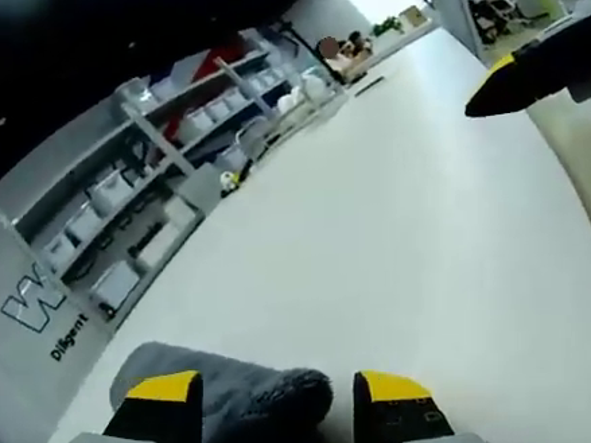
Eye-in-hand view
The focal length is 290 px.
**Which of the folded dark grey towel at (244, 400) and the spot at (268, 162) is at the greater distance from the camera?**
The spot at (268, 162)

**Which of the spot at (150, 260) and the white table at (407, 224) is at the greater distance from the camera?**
The spot at (150, 260)

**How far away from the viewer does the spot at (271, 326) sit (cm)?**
Approx. 23.3cm

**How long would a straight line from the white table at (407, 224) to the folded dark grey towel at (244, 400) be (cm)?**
Approx. 16.9cm

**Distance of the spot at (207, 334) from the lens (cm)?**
Approx. 30.7cm

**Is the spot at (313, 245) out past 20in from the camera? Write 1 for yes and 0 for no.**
0

